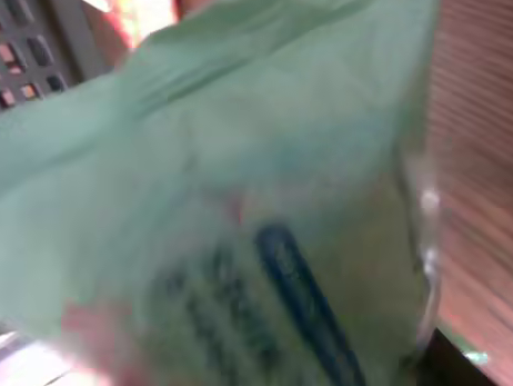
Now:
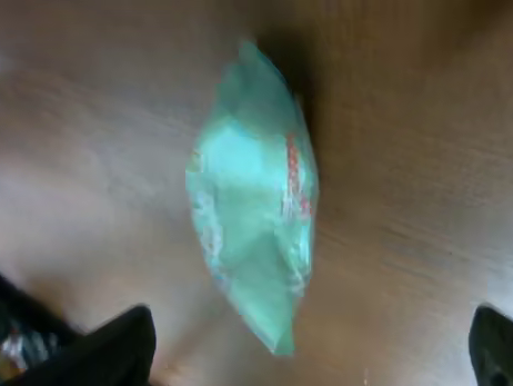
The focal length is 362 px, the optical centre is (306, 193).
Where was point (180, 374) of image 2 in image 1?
out of view
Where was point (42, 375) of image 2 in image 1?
on the gripper
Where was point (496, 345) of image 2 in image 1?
on the gripper
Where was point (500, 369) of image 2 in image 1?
on the gripper
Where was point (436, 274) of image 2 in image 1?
out of view
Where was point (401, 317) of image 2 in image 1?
out of view
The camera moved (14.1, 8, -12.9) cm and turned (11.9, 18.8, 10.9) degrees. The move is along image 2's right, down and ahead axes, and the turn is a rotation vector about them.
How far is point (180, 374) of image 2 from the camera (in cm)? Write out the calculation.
Match in image 1: out of view, so can't triangulate
Depth ≈ 38.3 cm
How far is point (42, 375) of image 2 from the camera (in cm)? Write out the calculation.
Match in image 1: it moves with the camera, so can't triangulate
Depth ≈ 6.1 cm
